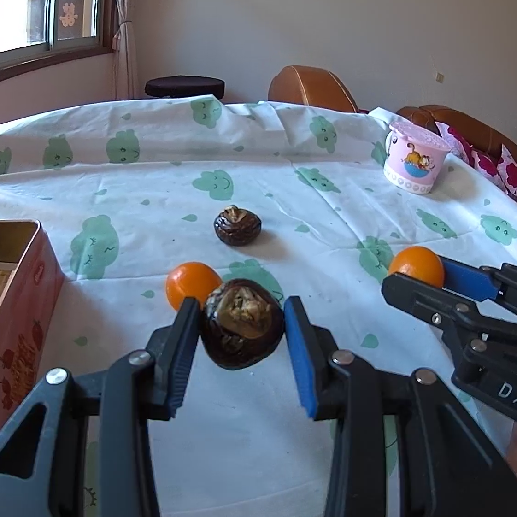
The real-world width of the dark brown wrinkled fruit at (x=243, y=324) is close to 3.6cm.
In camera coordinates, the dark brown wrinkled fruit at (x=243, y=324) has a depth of 10.6cm.
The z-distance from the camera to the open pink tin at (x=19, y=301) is 11.4cm.
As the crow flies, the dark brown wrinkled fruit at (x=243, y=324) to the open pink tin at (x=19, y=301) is 12.1cm.
